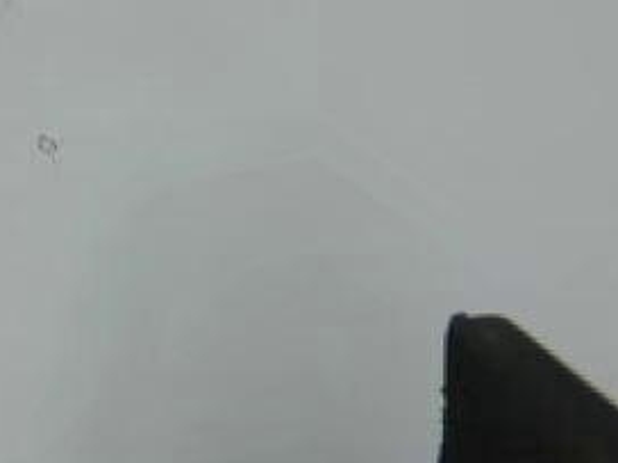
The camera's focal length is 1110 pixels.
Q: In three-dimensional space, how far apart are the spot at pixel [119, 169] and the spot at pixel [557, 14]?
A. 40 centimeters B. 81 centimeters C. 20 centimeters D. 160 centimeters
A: C
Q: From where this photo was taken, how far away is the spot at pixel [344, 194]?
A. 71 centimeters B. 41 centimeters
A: B
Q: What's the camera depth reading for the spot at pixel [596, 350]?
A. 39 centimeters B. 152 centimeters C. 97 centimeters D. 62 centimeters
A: A
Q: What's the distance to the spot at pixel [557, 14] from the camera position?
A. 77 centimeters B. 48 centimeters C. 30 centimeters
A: B
